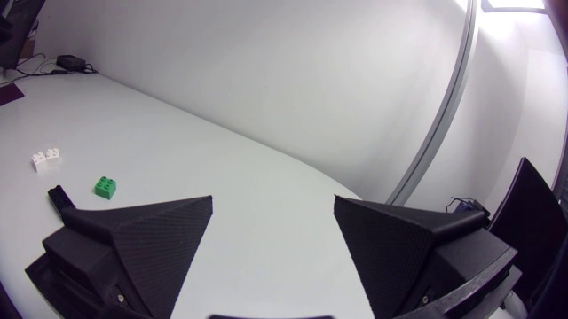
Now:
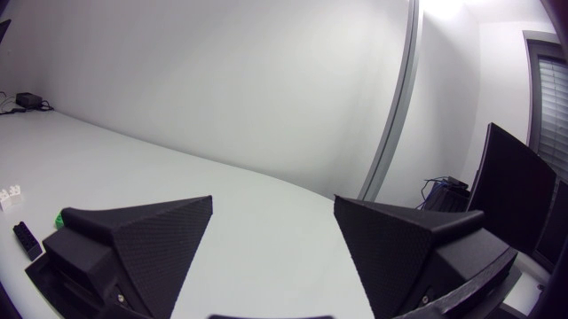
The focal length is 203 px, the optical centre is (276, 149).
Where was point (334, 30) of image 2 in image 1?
[390, 31]
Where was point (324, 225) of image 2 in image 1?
hidden
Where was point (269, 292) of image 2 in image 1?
[287, 279]
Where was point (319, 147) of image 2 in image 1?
[359, 145]
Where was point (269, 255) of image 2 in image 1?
[294, 244]
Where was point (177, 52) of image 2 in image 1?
[231, 30]
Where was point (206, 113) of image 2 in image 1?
[254, 94]
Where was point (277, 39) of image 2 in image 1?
[333, 31]
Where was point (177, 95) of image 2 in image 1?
[227, 72]
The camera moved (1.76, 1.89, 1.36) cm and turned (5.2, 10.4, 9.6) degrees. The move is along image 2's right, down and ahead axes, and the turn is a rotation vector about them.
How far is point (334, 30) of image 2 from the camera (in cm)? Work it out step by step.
In image 1: (390, 31)
Lens distortion: too large to triangulate
Depth by eye ≈ 73.1 cm
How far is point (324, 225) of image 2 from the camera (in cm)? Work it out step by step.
In image 1: hidden, so can't triangulate
Depth by eye ≈ 51.4 cm
